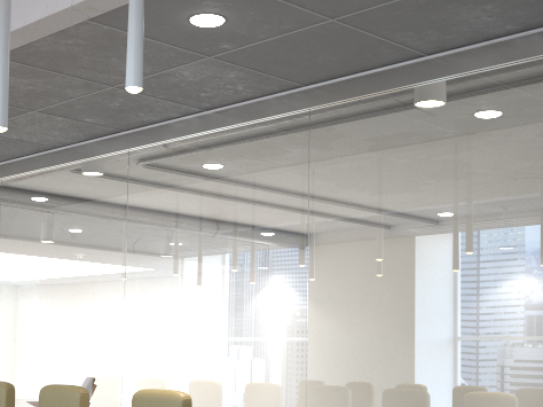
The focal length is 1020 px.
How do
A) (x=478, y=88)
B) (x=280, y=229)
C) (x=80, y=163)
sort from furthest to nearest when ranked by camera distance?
(x=80, y=163), (x=280, y=229), (x=478, y=88)

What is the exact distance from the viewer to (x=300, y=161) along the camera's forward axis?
7.23 m

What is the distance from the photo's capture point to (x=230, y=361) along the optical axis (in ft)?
24.4

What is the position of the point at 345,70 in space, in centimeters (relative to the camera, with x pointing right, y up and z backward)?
(48, 87, -687)

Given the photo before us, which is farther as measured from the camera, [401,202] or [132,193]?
[132,193]

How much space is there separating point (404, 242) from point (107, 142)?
3256 millimetres

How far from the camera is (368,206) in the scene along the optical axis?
6772 millimetres

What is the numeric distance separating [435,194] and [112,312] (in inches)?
128

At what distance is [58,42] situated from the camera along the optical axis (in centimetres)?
626

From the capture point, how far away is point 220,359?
751cm

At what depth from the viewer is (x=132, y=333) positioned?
8.25 m

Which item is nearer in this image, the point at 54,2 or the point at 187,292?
the point at 54,2

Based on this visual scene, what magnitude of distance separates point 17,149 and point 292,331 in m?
3.63

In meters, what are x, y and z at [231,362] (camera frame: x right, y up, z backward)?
(-0.29, -1.17, -7.43)

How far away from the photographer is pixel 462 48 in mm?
6399

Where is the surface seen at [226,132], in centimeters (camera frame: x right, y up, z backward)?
(-35, 54, -779)

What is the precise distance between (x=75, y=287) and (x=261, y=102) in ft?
8.51

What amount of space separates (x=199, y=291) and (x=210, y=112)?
4.53ft

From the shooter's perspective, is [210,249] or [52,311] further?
[52,311]

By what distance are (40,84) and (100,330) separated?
2.38 meters

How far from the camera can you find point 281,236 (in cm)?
726

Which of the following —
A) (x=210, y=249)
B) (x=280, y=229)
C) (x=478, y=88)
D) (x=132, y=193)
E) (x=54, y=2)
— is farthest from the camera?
(x=132, y=193)

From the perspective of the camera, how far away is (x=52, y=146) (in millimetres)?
9153
